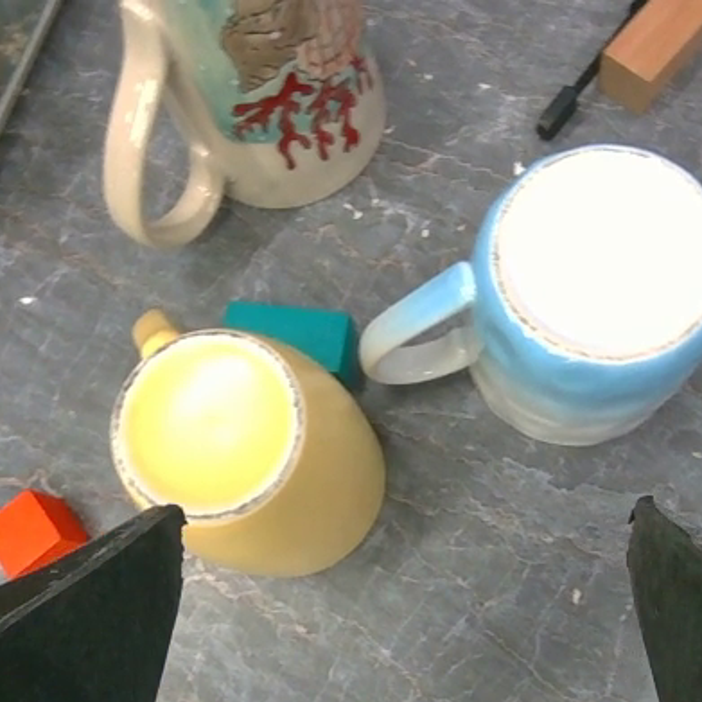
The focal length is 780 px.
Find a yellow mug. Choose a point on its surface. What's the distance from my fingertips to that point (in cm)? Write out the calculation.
Where the fingertips would meet: at (404, 521), depth ≈ 15.0 cm
Yellow mug: at (245, 444), depth ≈ 21.7 cm
Forward = object depth − fingertip depth = 21.7 − 15.0 = 6.7 cm
Right of the fingertips ≈ -4.5 cm
Down from the fingertips ≈ -1.4 cm
Distance = √(forward² + right² + down²) = √(6.7² + (-4.5)² + (-1.4)²) = 8.2 cm
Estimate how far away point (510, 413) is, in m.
0.30
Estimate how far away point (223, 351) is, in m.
0.22
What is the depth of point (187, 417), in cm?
21.9
